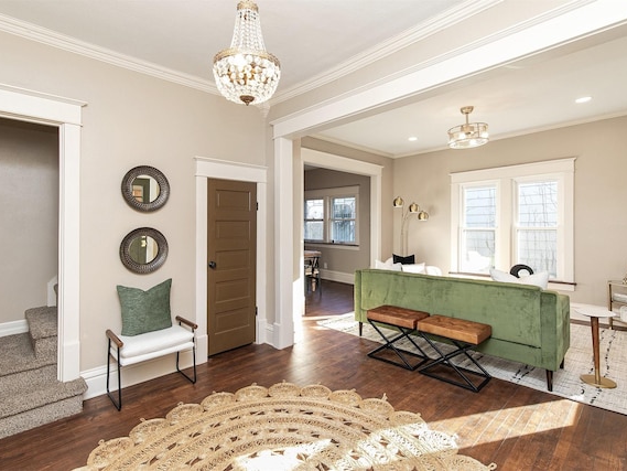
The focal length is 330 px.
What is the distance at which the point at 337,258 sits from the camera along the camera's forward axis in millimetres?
8350

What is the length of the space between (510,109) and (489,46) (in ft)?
9.25

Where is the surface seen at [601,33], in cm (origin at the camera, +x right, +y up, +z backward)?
(160, 112, -187)

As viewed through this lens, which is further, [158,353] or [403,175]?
[403,175]

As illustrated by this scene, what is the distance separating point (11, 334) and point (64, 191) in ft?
6.43

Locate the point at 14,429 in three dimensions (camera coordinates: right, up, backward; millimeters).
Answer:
(-2049, -1330, -2189)

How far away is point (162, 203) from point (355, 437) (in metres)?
2.56

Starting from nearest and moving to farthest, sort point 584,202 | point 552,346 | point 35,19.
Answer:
point 35,19 < point 552,346 < point 584,202

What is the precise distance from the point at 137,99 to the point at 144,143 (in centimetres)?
40

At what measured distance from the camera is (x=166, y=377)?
3072mm

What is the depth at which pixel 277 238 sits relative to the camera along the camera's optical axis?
384 centimetres

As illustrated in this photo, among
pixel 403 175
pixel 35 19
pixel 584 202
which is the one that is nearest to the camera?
pixel 35 19

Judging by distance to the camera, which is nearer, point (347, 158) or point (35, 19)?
point (35, 19)

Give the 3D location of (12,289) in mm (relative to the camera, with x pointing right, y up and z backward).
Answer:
(-3174, -570, -3365)

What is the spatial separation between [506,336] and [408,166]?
4.66 m

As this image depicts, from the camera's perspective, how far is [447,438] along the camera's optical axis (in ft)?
7.26

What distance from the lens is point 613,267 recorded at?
4851 millimetres

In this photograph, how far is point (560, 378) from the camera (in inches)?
121

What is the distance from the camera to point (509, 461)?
6.57 feet

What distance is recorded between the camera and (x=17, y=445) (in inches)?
82.2

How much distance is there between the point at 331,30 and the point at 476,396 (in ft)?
10.5

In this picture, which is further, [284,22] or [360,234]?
[360,234]

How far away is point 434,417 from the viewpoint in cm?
246
